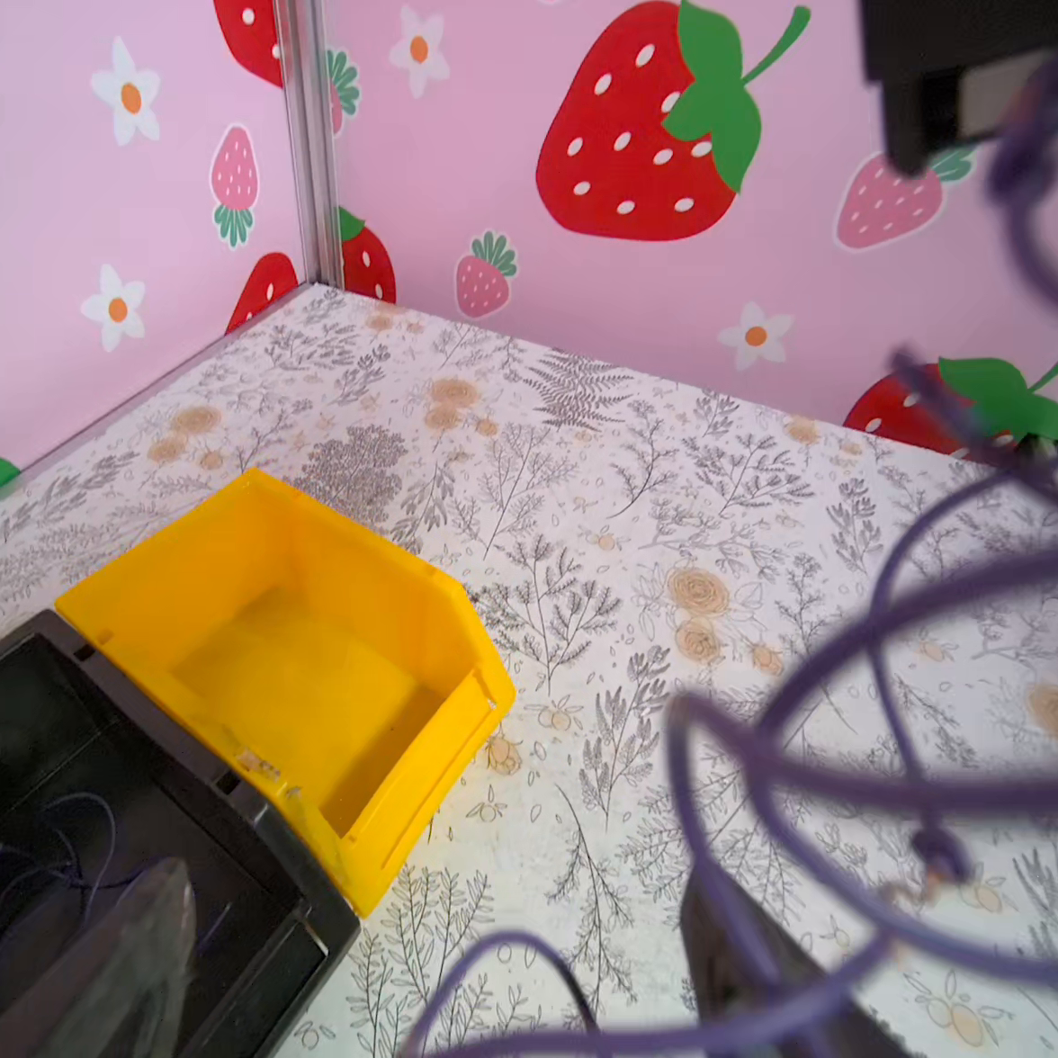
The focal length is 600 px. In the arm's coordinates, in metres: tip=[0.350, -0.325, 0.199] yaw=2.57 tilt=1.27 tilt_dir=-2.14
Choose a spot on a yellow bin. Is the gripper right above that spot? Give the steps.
Yellow bin: pixel (350, 577)
Where the gripper would land: below the image
Offset right in the image ≈ -0.051 m
Offset up in the image ≈ 0.183 m
Image right, in the arm's axes = (cos(yaw), sin(yaw)) = (cos(2.57), sin(2.57)) = (-0.841, 0.541)
Image up, in the arm's axes = (-sin(yaw), cos(yaw)) = (-0.541, -0.841)
Move = offset right × image right + offset up × image up = -0.051 × (-0.841, 0.541) + 0.183 × (-0.541, -0.841) = (-0.056, -0.181) m
Goal = tip + move = (0.350, -0.325) + (-0.056, -0.181) = (0.294, -0.506) m
Length of the move = √((-0.056)² + (-0.181)²) = 0.189 m
Lined up (within 0.02 m)? 0.189 ≥ 0.02, so no
